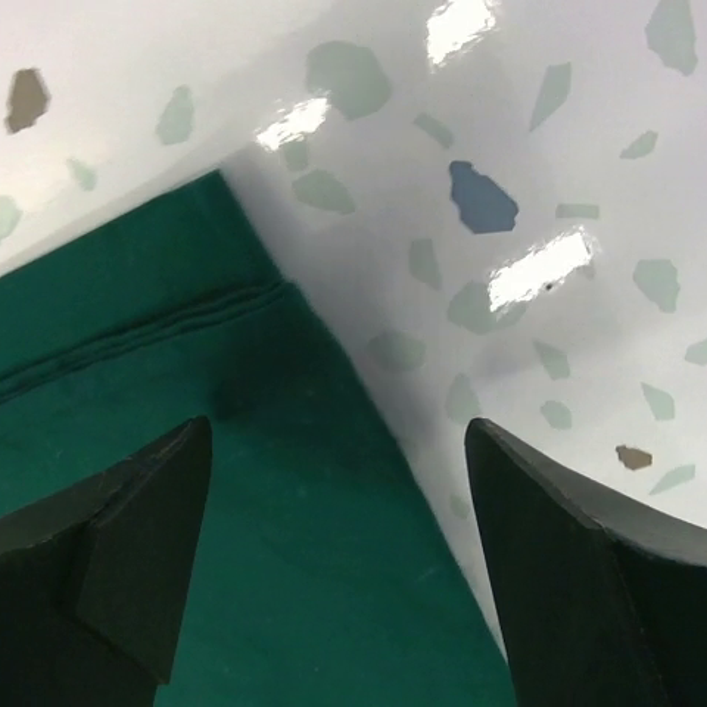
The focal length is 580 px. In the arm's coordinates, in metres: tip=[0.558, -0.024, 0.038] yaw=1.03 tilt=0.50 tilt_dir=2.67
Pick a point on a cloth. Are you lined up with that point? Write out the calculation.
Cloth: pixel (81, 427)
Spot straight below the gripper: (340, 404)
Offset right in the picture ≈ -0.076 m
Offset up in the picture ≈ -0.009 m
Picture right, in the arm's axes = (cos(yaw), sin(yaw)) = (cos(1.03), sin(1.03)) = (0.515, 0.857)
Picture up, in the arm's axes = (-sin(yaw), cos(yaw)) = (-0.857, 0.515)
Move = offset right × picture right + offset up × picture up = -0.076 × (0.515, 0.857) + (-0.009) × (-0.857, 0.515) = (-0.031, -0.070) m
New position = tip + move = (0.558, -0.024) + (-0.031, -0.070) = (0.527, -0.094) m
Distance to move = √((-0.031)² + (-0.070)²) = 0.077 m
Lined up (within 0.02 m)? 0.077 ≥ 0.02, so no
